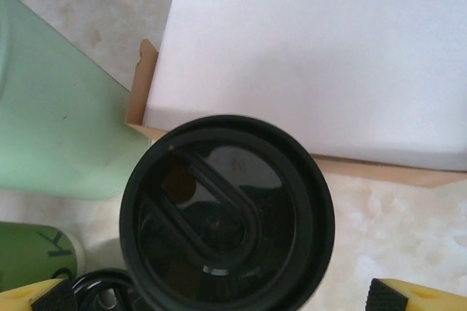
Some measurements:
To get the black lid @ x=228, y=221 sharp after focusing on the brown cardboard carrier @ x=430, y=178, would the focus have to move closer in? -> yes
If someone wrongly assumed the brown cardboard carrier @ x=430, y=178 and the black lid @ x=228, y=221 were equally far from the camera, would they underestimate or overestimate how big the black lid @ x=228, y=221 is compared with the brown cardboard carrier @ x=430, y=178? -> overestimate
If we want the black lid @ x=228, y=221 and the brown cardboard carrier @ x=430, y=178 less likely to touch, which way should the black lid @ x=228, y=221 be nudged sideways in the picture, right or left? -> left
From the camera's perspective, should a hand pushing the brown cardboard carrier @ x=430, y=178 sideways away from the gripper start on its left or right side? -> left
